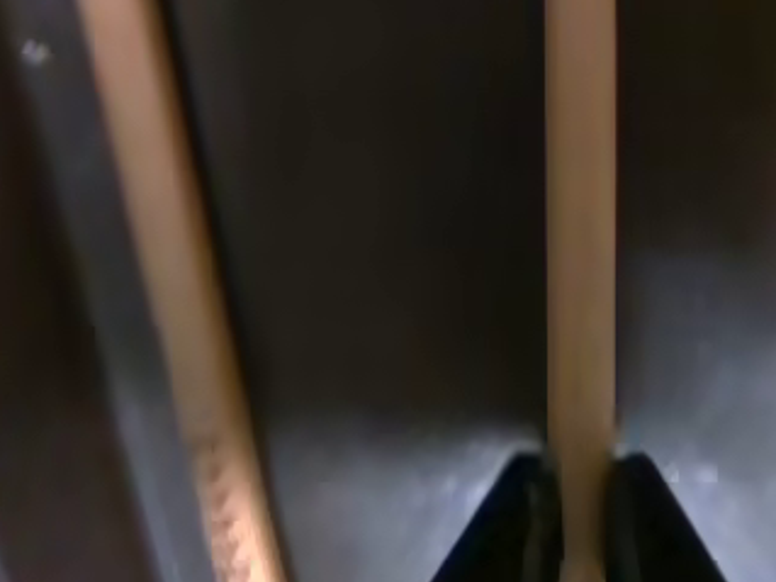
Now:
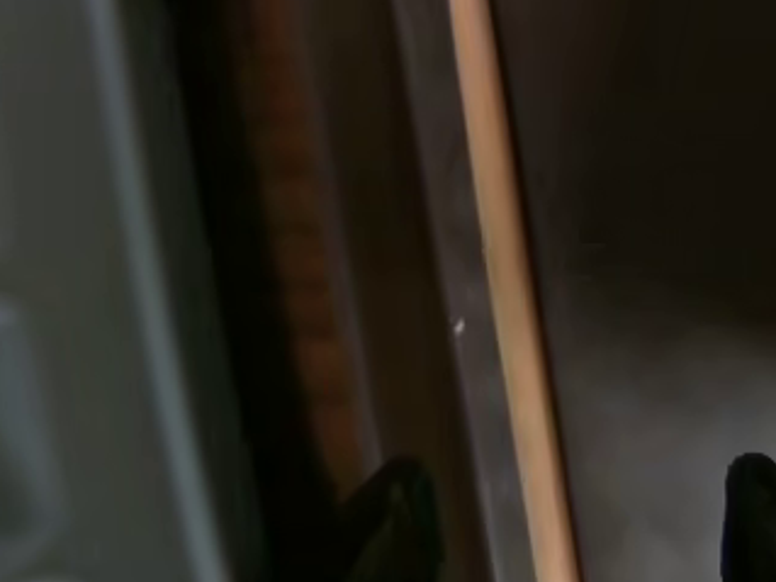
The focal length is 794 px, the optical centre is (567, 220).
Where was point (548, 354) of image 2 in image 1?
[201, 100]
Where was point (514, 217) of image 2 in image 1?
out of view
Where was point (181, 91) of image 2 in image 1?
out of view
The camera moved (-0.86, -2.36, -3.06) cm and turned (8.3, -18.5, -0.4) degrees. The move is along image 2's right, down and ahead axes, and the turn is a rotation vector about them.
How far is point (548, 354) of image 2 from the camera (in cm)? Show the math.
Same point in image 1: (201, 100)
Lens distortion: small
With the camera's turn undone = (201, 100) rotated by (-8.3, 18.5, 0.4) degrees = (483, 221)
Parallax in y = 221 − 354 = -133 px
Pixels from centre = 221 − 220 = 1 px
Depth = (focal length × move down − pixels from centre × move ahead) ÷ parallax = (794 × (-2.36) − 1 × (-3.06)) ÷ (-133) = (-1873.84 − (-3.06)) ÷ (-133) = -1870.78 ÷ (-133) = 14.1 cm
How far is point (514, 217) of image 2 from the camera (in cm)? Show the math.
Same point in image 1: out of view, so can't triangulate
Depth by eye ≈ 13.9 cm
